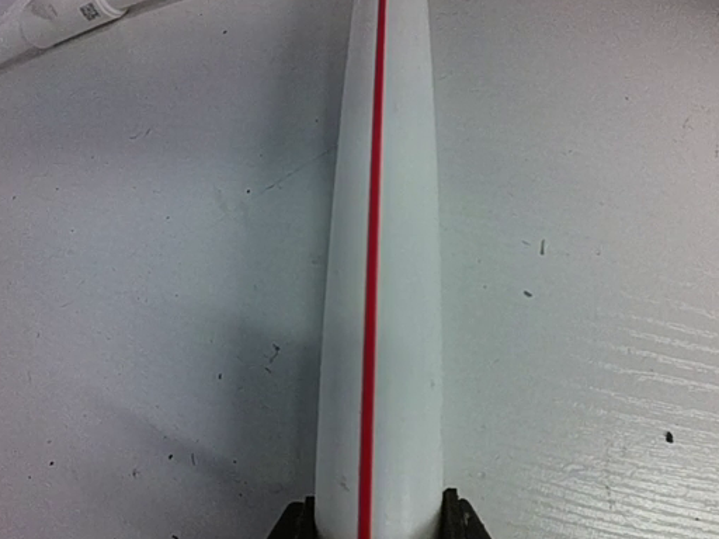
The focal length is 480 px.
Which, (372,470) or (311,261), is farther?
(311,261)

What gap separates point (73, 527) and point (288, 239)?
11.0 centimetres

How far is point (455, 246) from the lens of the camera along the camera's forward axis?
12.0 centimetres

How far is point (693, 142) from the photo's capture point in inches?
4.57

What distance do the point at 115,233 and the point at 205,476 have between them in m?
0.089

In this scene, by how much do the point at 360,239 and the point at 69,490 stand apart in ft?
0.379

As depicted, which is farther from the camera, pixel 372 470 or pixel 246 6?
pixel 246 6

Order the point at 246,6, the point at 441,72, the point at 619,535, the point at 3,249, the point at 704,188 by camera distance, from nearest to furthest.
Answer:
the point at 619,535 < the point at 704,188 < the point at 441,72 < the point at 3,249 < the point at 246,6

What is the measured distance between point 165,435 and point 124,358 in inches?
1.12

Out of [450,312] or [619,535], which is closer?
[619,535]

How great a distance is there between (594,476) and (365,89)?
0.114 metres

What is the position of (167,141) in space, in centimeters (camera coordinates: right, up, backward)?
(-7.2, 4.8, -16.5)

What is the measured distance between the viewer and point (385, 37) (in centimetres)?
13.3

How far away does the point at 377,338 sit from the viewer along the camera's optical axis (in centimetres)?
9.6

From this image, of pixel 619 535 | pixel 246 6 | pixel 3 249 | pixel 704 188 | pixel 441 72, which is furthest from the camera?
pixel 246 6

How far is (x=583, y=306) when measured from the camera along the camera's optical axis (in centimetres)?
10.6

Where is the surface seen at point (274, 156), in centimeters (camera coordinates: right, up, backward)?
(-2.7, 3.6, -14.8)

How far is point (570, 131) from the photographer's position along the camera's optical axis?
0.416 ft

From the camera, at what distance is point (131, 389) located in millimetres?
125

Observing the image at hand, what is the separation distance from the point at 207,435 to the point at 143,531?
0.034 metres

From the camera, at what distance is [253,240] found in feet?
0.445

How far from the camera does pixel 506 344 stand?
107mm

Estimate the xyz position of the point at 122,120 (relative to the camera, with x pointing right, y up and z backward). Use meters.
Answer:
(-0.100, 0.063, -0.179)
